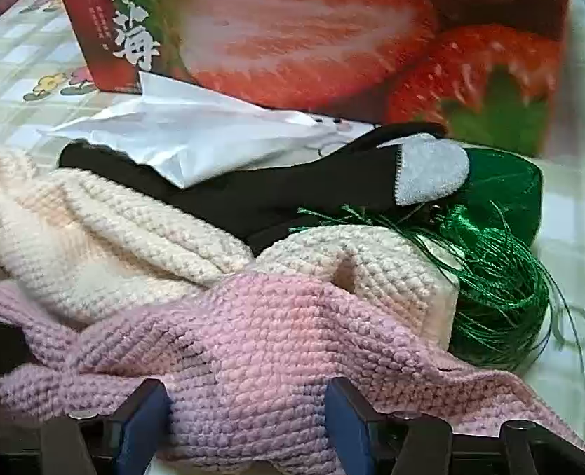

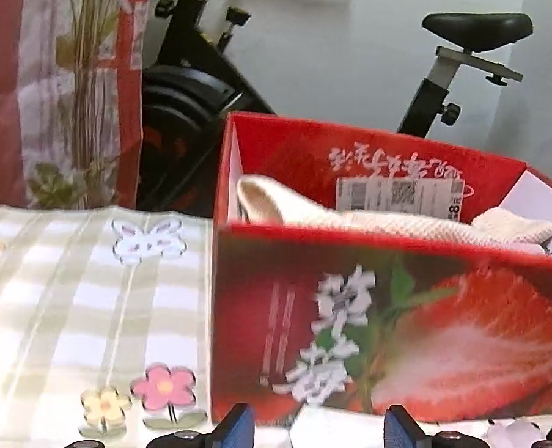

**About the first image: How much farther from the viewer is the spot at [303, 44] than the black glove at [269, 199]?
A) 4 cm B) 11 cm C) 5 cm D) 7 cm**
D)

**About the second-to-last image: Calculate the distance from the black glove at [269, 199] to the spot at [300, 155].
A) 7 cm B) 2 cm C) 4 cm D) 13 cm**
A)

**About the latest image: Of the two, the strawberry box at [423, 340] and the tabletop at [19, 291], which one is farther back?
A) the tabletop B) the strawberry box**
A)

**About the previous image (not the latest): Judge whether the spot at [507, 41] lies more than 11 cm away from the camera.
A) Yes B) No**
A)

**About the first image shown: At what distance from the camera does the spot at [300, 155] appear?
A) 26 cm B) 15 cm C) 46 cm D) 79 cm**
A)

